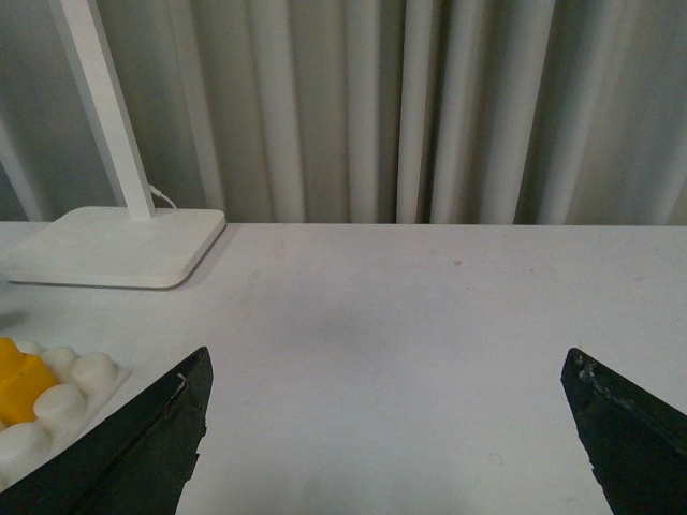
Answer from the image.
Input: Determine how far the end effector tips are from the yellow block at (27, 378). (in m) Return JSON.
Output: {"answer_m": 0.273}
